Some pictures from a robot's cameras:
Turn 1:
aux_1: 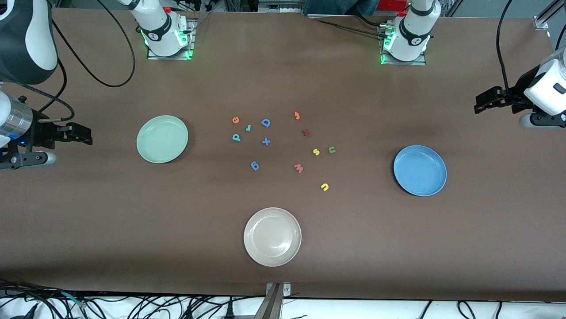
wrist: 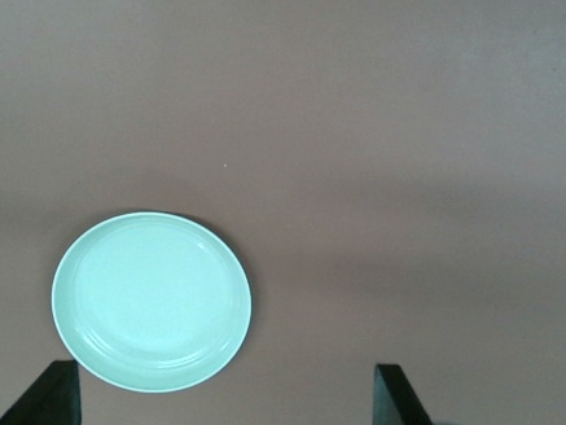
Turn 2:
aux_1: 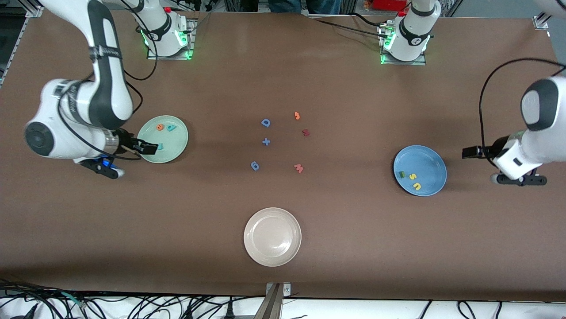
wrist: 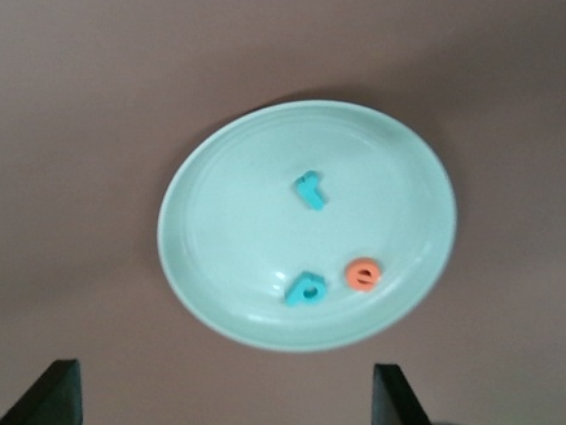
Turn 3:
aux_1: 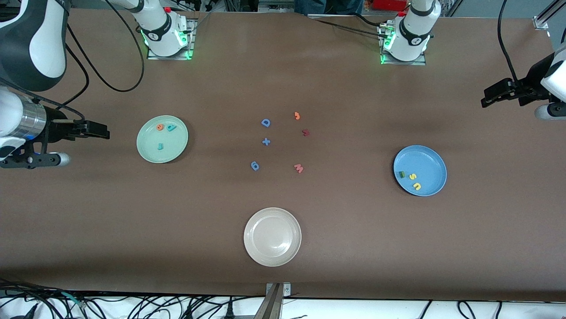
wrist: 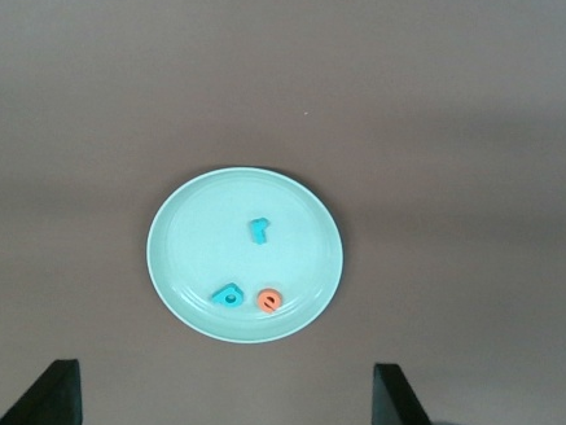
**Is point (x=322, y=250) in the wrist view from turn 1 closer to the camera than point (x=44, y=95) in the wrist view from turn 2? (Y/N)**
N

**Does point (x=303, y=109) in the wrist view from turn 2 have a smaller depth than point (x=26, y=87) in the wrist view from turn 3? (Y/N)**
Y

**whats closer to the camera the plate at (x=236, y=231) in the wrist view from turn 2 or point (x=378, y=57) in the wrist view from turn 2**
point (x=378, y=57) in the wrist view from turn 2

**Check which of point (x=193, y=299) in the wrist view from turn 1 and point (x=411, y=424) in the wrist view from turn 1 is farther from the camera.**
point (x=193, y=299) in the wrist view from turn 1

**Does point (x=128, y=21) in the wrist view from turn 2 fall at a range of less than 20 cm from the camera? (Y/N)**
N

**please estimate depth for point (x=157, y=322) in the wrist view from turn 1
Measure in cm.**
53.0

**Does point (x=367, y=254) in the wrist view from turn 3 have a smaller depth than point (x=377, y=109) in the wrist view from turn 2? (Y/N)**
N

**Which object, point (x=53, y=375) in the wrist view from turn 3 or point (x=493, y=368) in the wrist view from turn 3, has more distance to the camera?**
point (x=493, y=368) in the wrist view from turn 3

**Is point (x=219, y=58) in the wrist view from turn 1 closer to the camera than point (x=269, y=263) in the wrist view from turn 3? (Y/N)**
Y

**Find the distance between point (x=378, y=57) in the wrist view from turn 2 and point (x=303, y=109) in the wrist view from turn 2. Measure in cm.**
5.5

